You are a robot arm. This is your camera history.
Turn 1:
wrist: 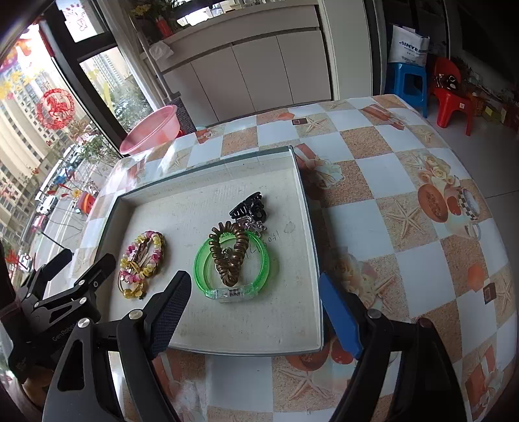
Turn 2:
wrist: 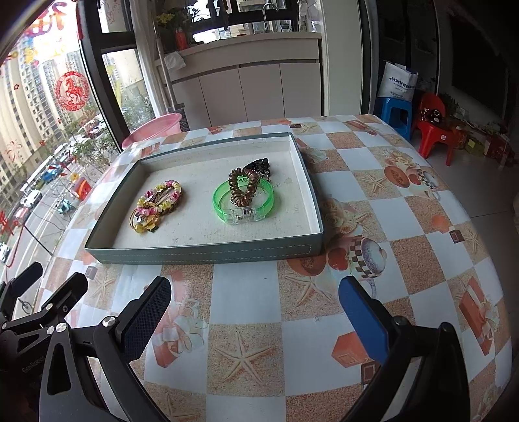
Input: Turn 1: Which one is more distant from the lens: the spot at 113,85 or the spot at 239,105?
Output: the spot at 239,105
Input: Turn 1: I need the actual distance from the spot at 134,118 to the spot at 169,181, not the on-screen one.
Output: 1265 millimeters
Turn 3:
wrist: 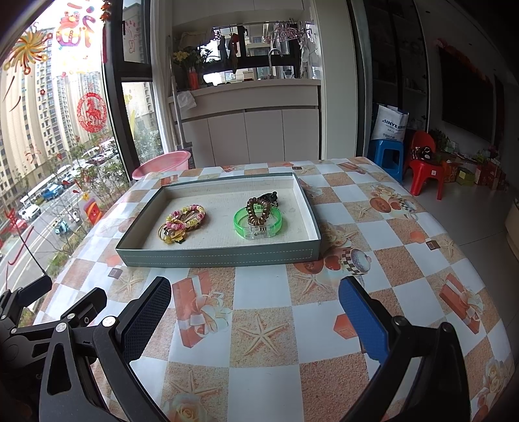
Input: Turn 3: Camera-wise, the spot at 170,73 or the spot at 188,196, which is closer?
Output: the spot at 188,196
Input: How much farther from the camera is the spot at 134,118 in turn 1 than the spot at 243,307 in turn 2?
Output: 904 millimeters
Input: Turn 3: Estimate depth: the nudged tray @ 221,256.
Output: 238 millimeters
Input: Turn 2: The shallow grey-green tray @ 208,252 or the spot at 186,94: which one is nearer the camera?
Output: the shallow grey-green tray @ 208,252
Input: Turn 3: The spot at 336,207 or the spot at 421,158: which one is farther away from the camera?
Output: the spot at 421,158
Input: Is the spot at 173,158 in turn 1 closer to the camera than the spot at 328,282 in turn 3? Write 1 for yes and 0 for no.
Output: 0
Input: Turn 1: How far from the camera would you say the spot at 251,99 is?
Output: 1228 millimeters
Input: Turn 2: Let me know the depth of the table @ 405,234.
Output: 183 millimeters
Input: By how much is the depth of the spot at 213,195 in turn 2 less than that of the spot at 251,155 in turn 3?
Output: 1293 millimeters
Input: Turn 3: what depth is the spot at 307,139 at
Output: 1451 millimeters
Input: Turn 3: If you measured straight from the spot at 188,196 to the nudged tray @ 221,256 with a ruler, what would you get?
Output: 232 millimeters
